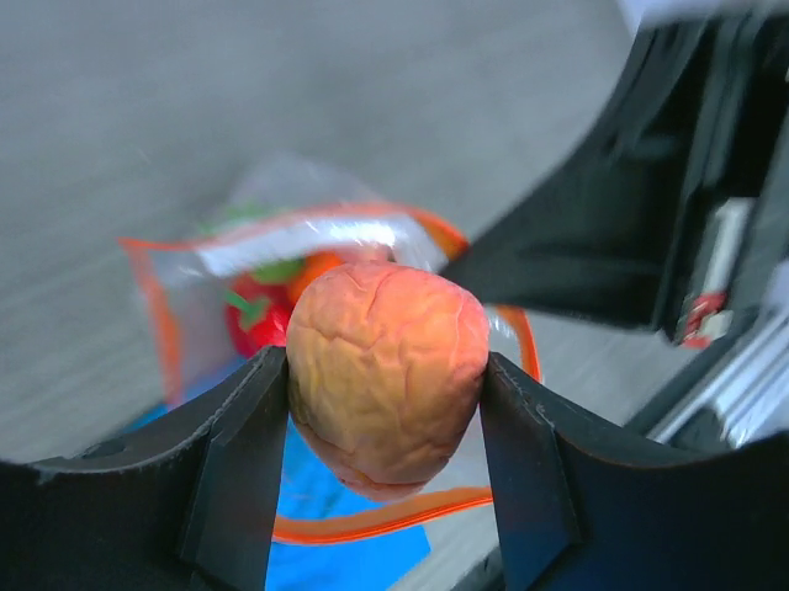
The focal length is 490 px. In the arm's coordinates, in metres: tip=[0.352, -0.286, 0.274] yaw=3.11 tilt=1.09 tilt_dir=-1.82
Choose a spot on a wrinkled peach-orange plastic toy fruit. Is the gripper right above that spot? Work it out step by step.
Wrinkled peach-orange plastic toy fruit: at (384, 406)
Where the gripper would land: (384, 357)
Offset right in the picture ≈ -0.012 m
Offset up in the picture ≈ -0.013 m
Picture right, in the arm's axes = (cos(yaw), sin(yaw)) = (cos(3.11), sin(3.11)) = (-1.000, 0.032)
Picture up, in the arm's axes = (-sin(yaw), cos(yaw)) = (-0.032, -1.000)
Move = offset right × picture right + offset up × picture up = -0.012 × (-1.000, 0.032) + (-0.013) × (-0.032, -1.000) = (0.012, 0.013) m
Goal = tip + move = (0.352, -0.286) + (0.012, 0.013) = (0.364, -0.273) m
Distance to move = √(0.012² + 0.013²) = 0.018 m
Lined up (within 0.02 m)? 0.018 < 0.02, so yes
